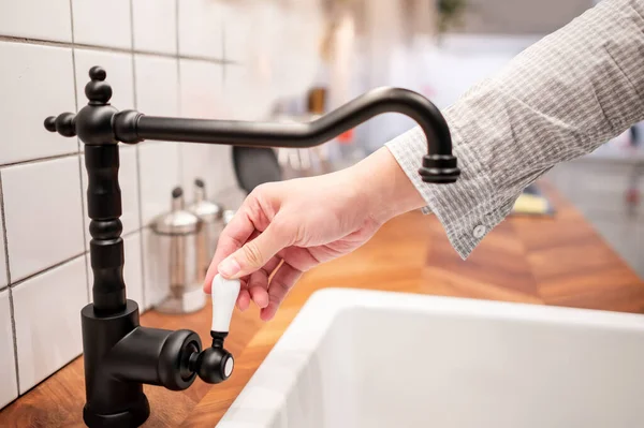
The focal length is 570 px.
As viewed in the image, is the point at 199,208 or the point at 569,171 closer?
the point at 199,208

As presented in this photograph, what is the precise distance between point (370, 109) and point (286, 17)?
1.14 m

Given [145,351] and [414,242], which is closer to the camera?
[145,351]

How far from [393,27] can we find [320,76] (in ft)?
0.97

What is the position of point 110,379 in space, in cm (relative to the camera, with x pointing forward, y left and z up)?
(50, 18, -14)

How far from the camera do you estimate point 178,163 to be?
0.92 m

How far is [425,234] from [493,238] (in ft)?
0.51

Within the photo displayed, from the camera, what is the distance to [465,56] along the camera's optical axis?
3.05 m

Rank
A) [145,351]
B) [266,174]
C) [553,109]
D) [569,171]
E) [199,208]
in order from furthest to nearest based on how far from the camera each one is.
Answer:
1. [569,171]
2. [266,174]
3. [199,208]
4. [553,109]
5. [145,351]

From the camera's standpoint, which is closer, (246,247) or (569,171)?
(246,247)

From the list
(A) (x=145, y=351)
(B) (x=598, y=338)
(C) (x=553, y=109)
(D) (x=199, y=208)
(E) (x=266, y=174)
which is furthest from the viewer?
(E) (x=266, y=174)

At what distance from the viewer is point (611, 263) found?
1.14 m

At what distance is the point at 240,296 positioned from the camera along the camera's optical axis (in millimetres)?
610

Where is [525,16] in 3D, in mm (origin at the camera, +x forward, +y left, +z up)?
(2664, -943, 915)

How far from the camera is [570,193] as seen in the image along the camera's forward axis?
3.30 m

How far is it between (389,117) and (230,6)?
1714 millimetres

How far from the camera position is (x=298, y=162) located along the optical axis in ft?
4.95

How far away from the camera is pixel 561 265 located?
112cm

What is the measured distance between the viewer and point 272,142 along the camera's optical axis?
431 millimetres

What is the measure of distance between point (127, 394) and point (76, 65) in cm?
38

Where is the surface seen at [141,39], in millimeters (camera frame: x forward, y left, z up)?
(790, 248, 240)

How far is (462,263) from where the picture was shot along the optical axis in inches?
43.9

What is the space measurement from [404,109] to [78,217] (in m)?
0.45
